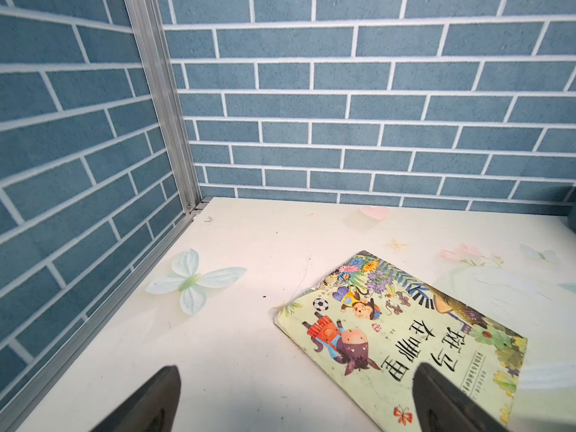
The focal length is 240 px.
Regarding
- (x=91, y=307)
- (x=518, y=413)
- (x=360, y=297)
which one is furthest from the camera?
(x=91, y=307)

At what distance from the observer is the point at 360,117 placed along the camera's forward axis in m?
0.403

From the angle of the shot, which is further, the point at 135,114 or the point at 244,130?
the point at 244,130

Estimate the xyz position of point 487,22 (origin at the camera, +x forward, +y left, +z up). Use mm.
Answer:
(314, -257, 232)

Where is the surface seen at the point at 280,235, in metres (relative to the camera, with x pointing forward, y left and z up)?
(0.370, 0.011, -0.029)

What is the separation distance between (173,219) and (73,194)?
7.46 inches

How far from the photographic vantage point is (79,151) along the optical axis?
313mm

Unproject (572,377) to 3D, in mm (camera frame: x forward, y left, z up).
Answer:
(192, -246, -129)

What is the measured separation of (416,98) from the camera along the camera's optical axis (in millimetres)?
369

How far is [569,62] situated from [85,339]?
2.213ft

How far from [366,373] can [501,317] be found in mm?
166

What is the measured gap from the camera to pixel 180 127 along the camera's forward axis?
1.517 ft

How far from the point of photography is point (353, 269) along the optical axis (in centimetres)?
29.9

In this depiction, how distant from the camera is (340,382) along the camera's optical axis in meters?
0.191

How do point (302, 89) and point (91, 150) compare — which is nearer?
point (91, 150)

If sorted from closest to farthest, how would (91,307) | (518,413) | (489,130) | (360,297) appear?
(518,413) < (360,297) < (91,307) < (489,130)

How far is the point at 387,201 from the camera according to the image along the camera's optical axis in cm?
45.8

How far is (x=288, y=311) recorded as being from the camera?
0.247m

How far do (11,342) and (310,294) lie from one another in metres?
0.305

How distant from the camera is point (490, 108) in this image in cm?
36.1

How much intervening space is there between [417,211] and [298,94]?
0.279 meters

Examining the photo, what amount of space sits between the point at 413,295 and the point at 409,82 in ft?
0.947

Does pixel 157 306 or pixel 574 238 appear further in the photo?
pixel 574 238
